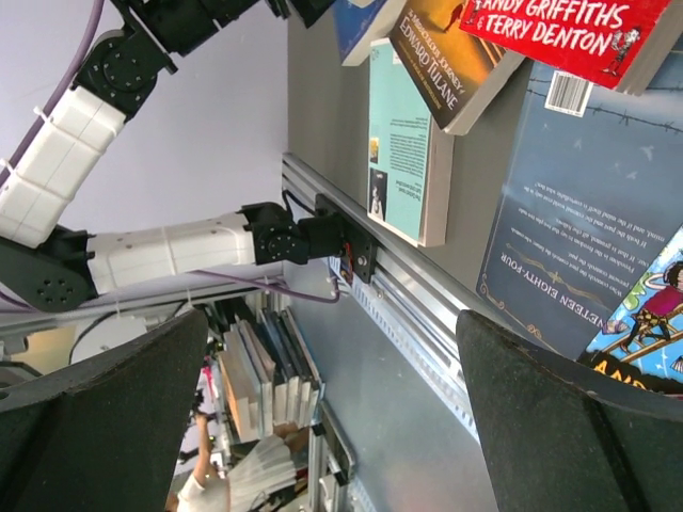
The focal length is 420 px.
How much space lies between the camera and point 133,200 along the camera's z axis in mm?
785

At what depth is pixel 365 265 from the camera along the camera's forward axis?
1.886ft

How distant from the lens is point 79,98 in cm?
38.0

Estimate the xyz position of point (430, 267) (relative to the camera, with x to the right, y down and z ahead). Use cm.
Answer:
(9.7, 0.8, 45.4)

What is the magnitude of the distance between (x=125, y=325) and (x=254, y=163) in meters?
0.433

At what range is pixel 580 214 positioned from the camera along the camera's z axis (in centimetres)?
26.4

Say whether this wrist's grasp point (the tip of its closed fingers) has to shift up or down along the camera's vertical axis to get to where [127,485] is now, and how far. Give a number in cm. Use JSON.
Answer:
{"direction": "down", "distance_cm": 3.0}

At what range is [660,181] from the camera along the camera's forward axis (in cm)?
21.9

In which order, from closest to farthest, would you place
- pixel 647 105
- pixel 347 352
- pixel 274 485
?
pixel 647 105 → pixel 347 352 → pixel 274 485

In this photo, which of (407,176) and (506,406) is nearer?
(506,406)

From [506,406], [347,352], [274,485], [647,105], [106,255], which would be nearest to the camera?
[506,406]

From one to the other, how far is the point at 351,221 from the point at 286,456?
2674mm

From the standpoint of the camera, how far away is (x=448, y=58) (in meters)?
0.324

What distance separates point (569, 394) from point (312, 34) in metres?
0.679

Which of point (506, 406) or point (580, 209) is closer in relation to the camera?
point (506, 406)

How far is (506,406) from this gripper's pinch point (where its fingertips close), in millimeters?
65

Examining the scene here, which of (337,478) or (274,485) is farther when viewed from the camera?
(274,485)

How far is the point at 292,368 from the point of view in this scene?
33.36 inches

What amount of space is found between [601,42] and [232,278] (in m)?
0.792

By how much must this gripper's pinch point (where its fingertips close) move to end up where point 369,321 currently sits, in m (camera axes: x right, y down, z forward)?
(0.045, 0.070, 0.458)

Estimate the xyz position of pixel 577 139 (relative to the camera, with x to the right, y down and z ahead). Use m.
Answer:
(0.147, -0.075, 0.258)

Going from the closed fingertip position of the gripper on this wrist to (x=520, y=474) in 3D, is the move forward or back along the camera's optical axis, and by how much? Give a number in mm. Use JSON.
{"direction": "back", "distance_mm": 51}

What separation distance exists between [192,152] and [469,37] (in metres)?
0.615

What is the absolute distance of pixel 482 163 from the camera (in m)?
0.358

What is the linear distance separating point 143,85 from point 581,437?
0.443m

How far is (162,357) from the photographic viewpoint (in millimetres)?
110

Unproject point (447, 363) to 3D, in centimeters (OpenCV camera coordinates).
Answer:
(11.4, 11.1, 44.7)
